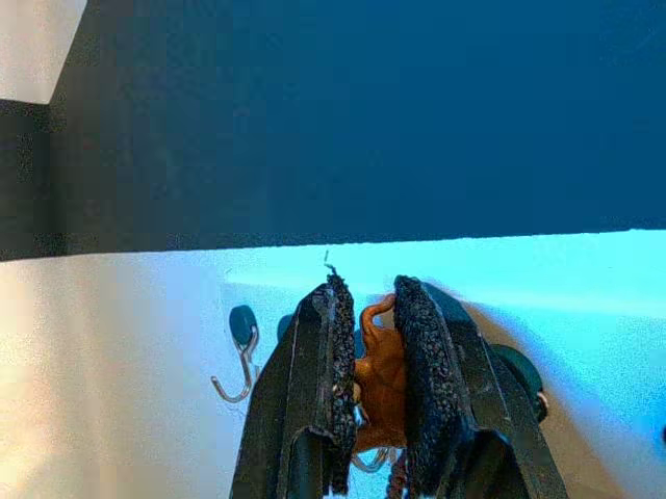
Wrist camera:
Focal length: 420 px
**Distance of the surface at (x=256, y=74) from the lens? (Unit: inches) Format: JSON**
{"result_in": 6.6}

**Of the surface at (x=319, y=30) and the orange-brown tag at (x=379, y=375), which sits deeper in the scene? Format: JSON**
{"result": "surface at (x=319, y=30)"}

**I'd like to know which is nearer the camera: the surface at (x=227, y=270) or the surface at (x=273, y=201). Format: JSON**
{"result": "surface at (x=273, y=201)"}

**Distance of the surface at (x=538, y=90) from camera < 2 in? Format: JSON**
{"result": false}

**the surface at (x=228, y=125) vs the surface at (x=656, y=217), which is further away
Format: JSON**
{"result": "surface at (x=228, y=125)"}

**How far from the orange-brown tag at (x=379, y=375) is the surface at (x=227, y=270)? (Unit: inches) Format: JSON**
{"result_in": 5.1}

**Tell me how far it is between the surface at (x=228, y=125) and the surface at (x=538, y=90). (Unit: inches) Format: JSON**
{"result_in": 5.5}

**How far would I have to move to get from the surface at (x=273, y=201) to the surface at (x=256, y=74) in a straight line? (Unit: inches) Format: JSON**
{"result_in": 2.0}

